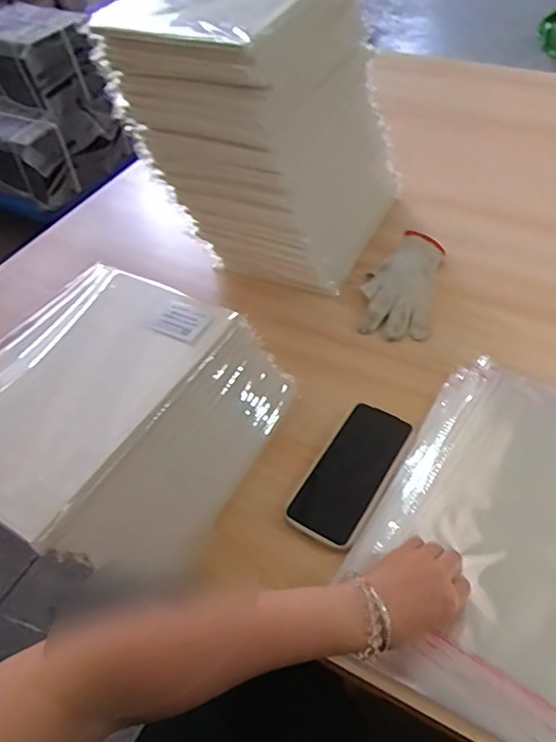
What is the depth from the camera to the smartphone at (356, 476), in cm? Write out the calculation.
Edges: (384, 411), (311, 538)
Actual span across the line of sight ≈ 16.1 cm
Span in pixels = √((384 - 311)² + (538 - 411)²) = 146 px
Focal length ≈ 540 px
Depth = focal length × actual span / span in pixels = 540 × 16.1 / 146 = 59.5 cm
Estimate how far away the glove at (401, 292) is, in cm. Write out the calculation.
Edges: (411, 230), (388, 340)
Actual span across the line of sight ≈ 16.3 cm
Span in pixels = √((411 - 388)² + (340 - 230)²) = 112 px
Depth = focal length × actual span / span in pixels = 540 × 16.3 / 112 = 78.6 cm
